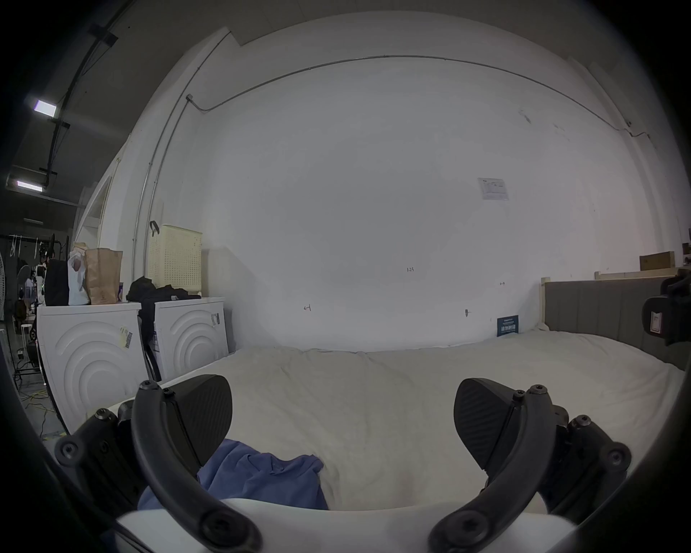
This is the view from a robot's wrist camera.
**Is the point at column 501, row 418 or the point at column 436, row 209 the nearer one? Reply in plain English.**
The point at column 501, row 418 is in front.

**distance from camera to the point at column 490, row 265? Reply in plain English.**
Roughly 42.4 inches.

**Tell me: the point at column 284, row 183 or the point at column 229, row 399, which is nearer the camera? Reply in plain English.**
The point at column 229, row 399.

**What is the direct line distance between the point at column 268, row 329 and the point at column 490, row 265? Reply in plain English.**
roughly 59.9 inches

**I want to know how far the point at column 507, row 229 is from the camera. Reply in plain English.**
Around 41.6 inches.

